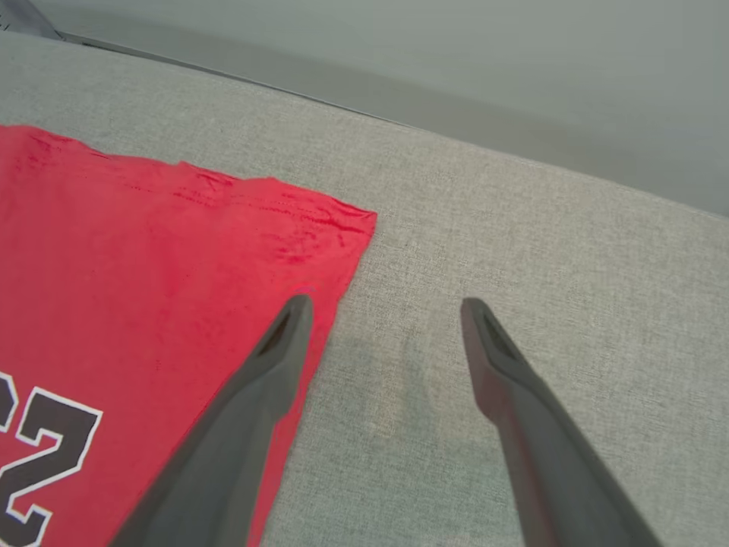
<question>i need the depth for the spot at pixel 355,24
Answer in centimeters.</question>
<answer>Depth: 39.5 cm.</answer>
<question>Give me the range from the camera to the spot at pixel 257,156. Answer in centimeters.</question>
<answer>I'd say 25.4 cm.</answer>
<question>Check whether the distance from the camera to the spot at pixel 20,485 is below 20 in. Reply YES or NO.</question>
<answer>YES</answer>
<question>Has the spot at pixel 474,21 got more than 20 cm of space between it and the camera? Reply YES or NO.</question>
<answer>YES</answer>
